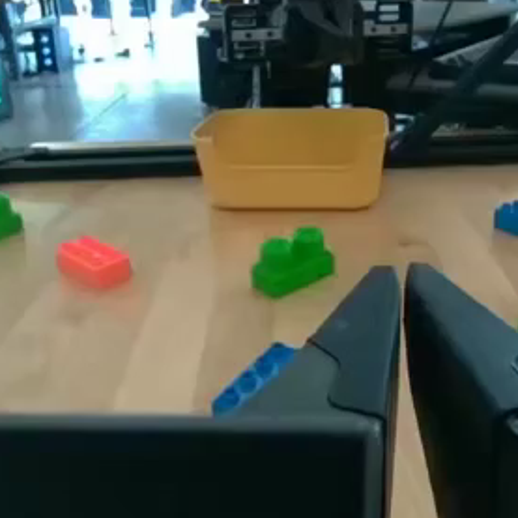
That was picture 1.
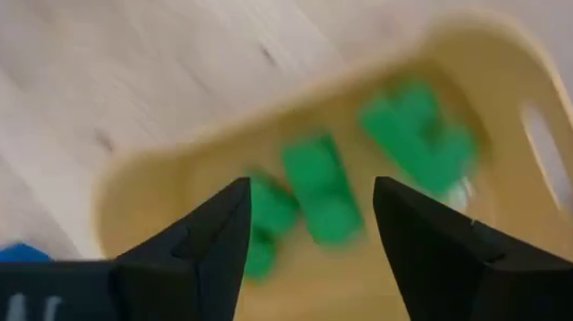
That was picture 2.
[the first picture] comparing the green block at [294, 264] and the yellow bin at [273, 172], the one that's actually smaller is the green block.
